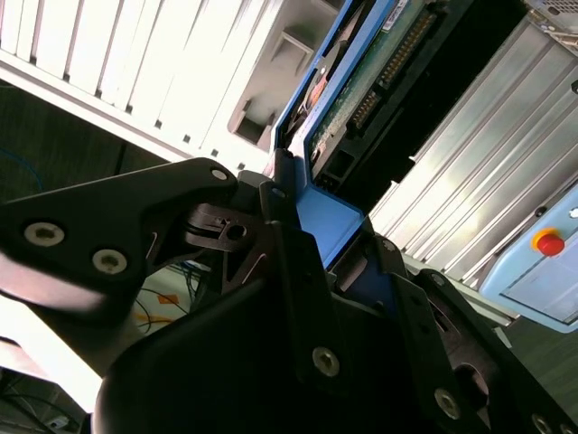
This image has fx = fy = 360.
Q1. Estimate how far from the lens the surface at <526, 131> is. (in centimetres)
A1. 45.0 cm

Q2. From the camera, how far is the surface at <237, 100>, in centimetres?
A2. 44.3 cm

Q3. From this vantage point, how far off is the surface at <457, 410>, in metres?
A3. 0.072 m

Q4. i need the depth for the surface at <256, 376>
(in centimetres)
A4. 6.5 cm

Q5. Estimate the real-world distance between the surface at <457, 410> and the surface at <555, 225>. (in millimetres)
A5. 510 mm

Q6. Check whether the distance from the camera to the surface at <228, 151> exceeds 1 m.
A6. no

